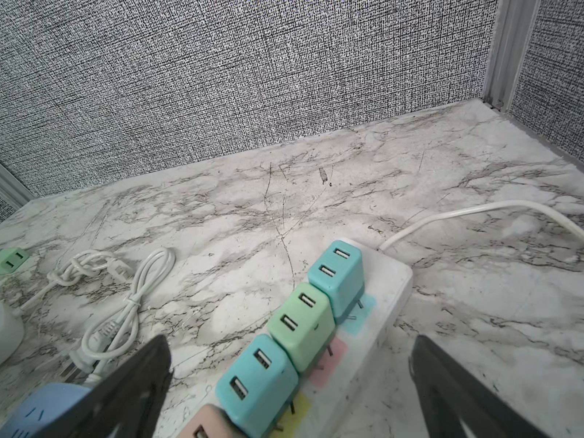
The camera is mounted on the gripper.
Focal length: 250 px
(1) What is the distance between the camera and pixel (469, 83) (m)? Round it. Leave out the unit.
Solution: 0.48
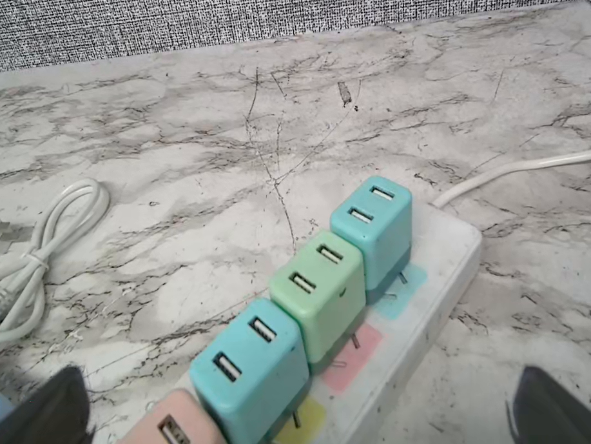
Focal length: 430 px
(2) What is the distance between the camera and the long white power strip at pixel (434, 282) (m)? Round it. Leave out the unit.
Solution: 0.23
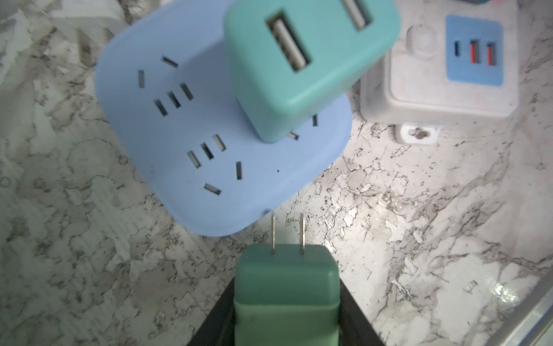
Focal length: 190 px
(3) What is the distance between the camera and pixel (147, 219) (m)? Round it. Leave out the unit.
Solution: 0.10
